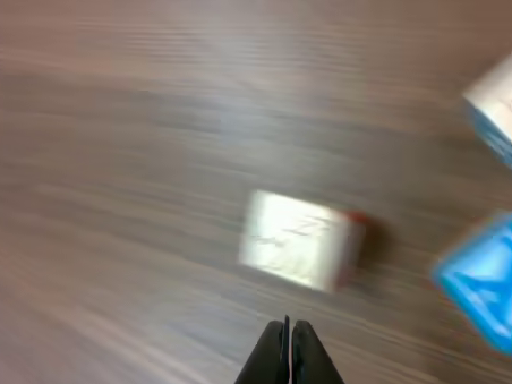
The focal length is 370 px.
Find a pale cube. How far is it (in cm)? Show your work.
Pixel: (299, 240)
Endpoints: (290, 281), (310, 201)
Apparent size = sqrt((310 - 290)**2 + (281 - 201)**2) = 82 px
Physical size ~ 3.0 cm
Distance from the camera = focal length * physical size / apparent size = 370 * 3.0 / 82 = 13.5 cm
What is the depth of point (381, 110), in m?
0.149
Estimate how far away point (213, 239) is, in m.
0.182
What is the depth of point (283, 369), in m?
0.069
